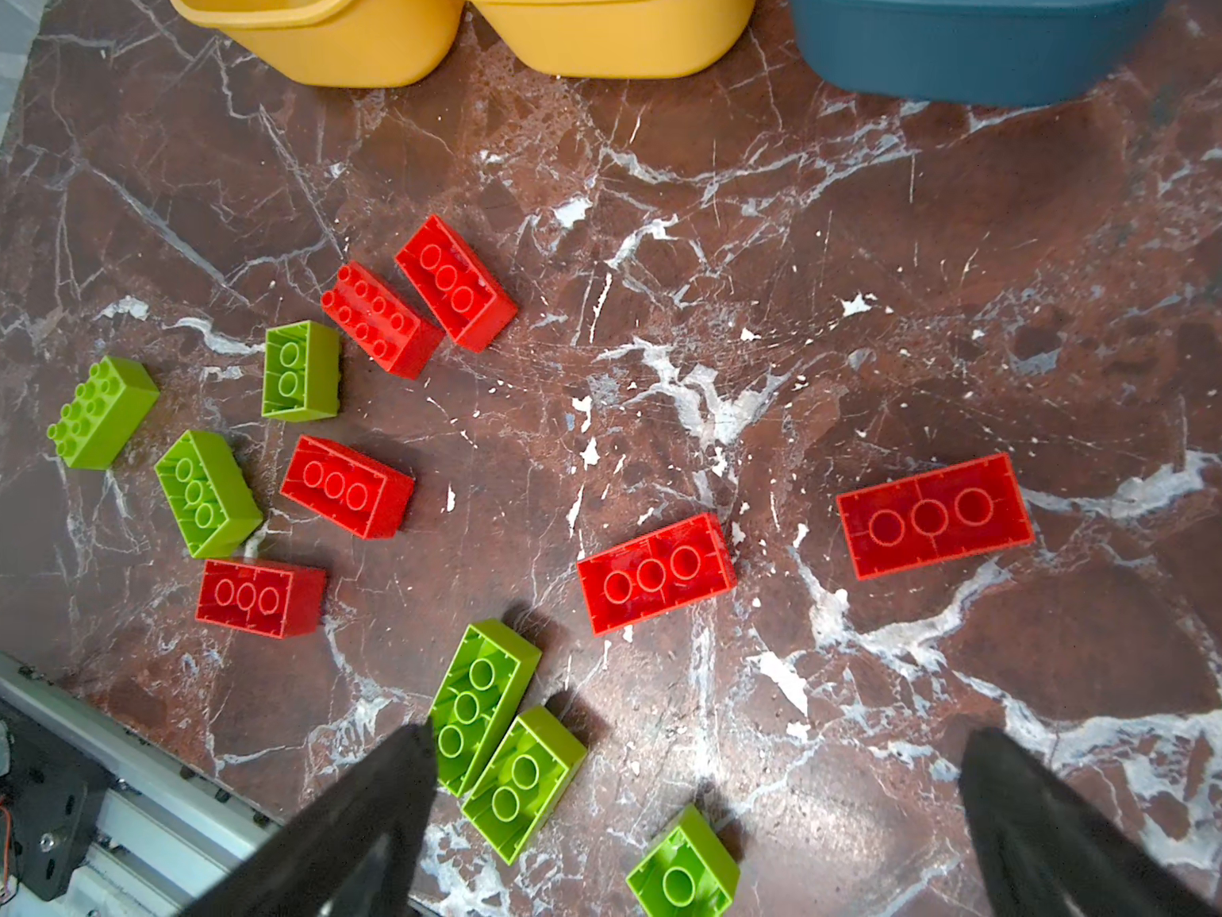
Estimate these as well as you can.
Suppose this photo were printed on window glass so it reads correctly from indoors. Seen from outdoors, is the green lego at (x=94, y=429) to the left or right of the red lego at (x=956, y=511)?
right
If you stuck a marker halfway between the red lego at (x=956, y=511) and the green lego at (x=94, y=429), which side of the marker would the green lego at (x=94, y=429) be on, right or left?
left
